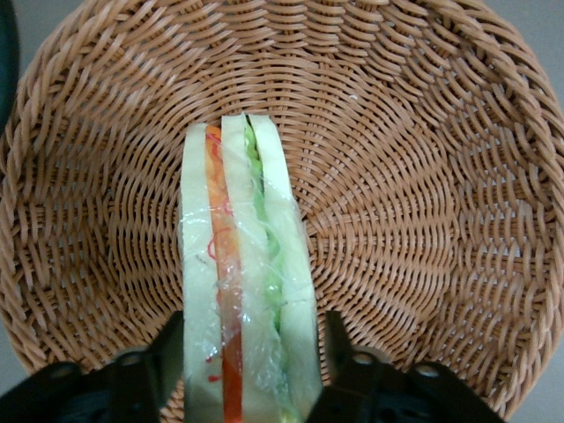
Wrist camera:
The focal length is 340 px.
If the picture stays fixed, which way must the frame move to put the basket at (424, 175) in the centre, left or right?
right
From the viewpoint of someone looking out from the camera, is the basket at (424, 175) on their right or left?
right
